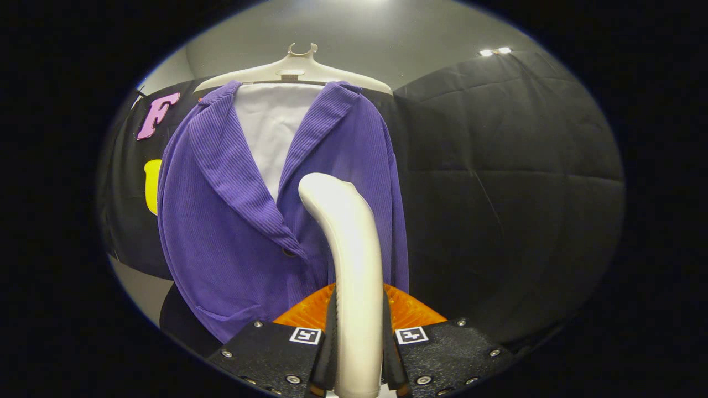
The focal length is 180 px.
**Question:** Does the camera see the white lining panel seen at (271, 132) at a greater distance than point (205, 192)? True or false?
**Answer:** true

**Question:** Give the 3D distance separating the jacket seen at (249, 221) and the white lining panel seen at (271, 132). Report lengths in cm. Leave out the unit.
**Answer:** 12.7

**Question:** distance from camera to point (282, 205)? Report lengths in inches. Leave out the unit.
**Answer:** 7.4

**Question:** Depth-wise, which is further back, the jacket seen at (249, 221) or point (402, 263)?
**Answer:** point (402, 263)

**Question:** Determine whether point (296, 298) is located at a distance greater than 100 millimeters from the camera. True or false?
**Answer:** true

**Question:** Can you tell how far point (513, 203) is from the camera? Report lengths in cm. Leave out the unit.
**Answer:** 38.2

